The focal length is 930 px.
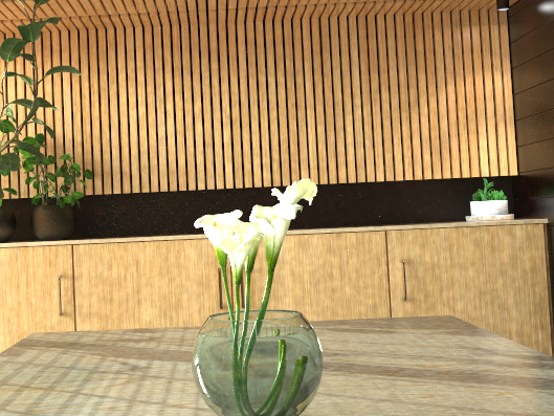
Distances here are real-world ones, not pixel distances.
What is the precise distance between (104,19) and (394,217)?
3.00 meters

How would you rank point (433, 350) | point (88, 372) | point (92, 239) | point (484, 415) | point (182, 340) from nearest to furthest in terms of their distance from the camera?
point (484, 415), point (88, 372), point (433, 350), point (182, 340), point (92, 239)

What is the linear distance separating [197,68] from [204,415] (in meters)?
5.95

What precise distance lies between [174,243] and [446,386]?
4.93 m

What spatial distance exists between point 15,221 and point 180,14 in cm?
217

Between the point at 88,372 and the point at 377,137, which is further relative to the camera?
the point at 377,137

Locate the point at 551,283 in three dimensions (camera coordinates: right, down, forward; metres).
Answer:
(2.11, 0.58, 7.46)

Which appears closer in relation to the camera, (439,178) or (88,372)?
(88,372)

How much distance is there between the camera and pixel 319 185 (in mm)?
8145

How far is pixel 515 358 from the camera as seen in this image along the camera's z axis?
2894 mm

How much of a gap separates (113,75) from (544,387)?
236 inches

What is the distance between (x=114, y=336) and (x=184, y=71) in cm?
445

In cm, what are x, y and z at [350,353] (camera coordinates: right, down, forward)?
(24, 47, 311)

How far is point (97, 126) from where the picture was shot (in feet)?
25.7

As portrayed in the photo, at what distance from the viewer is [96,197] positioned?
26.3ft

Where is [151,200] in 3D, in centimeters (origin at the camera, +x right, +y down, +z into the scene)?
(-110, -6, 805)

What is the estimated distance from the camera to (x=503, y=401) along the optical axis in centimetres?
227

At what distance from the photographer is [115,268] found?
7.23 m

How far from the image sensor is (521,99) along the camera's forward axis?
788 cm

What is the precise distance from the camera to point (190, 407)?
2310mm

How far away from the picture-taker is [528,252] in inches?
293

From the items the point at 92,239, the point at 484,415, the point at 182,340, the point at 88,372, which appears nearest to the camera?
the point at 484,415

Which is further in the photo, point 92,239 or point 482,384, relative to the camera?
point 92,239
